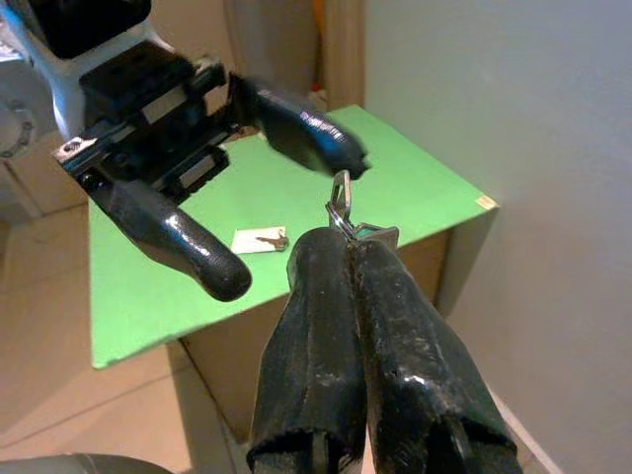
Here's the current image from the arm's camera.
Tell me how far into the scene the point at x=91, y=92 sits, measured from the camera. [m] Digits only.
0.149
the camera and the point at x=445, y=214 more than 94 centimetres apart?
No.
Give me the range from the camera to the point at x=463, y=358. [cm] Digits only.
6.3
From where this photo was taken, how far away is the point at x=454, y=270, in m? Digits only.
0.792
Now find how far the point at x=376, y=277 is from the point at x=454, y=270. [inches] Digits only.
30.3
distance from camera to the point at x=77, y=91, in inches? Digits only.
6.1
